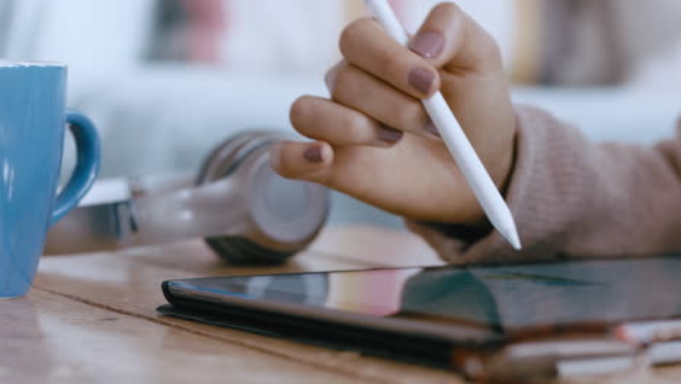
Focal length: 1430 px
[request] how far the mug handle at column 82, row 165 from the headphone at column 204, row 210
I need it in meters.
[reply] 0.099 m
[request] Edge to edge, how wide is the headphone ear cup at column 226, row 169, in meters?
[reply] 0.074 m
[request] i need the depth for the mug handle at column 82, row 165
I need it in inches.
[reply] 28.9 in
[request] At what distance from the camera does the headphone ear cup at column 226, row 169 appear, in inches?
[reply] 32.4 in
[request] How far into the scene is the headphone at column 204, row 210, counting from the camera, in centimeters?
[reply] 81.2 cm
